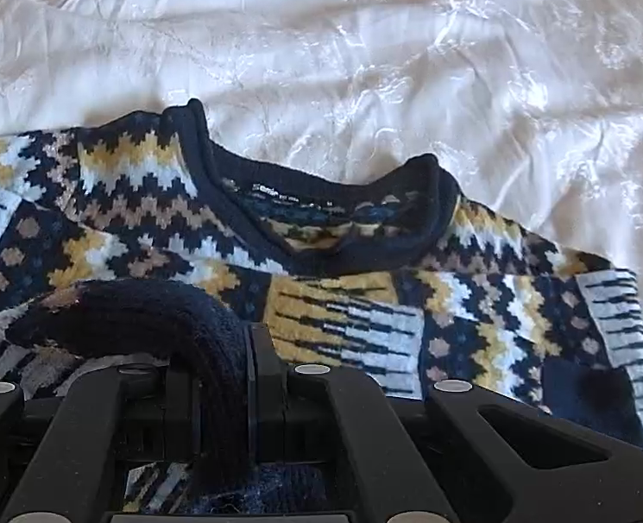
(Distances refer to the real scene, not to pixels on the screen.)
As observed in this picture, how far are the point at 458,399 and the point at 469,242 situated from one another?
1.037ft

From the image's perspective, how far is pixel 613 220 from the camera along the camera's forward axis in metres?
0.47

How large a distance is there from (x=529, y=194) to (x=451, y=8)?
0.704 ft

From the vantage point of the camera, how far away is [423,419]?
0.315 ft

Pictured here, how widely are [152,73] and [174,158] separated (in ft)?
0.25

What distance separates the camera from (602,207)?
0.48 m

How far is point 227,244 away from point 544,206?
0.25 metres

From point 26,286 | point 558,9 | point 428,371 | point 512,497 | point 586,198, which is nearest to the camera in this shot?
point 512,497

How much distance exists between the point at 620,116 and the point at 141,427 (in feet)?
1.90

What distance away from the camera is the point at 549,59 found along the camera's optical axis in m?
0.60

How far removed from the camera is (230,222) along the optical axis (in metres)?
0.36

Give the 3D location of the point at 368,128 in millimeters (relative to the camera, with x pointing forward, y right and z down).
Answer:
(447, 34, -93)

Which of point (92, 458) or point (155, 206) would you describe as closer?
point (92, 458)

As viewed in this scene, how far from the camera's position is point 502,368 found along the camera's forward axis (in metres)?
0.35

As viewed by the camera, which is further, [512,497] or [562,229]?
[562,229]

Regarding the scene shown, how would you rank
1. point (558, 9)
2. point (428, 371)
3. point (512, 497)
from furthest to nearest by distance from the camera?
1. point (558, 9)
2. point (428, 371)
3. point (512, 497)

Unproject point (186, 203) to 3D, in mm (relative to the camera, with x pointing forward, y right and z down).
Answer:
(347, -74, -32)

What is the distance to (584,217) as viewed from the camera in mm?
463

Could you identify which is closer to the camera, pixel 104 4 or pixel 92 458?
pixel 92 458

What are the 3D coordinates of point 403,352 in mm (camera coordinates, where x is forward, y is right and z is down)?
(332, 43, 48)

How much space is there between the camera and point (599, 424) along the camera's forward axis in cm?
34.2

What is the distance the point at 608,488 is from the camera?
70 mm

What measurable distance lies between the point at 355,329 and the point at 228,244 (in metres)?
0.08
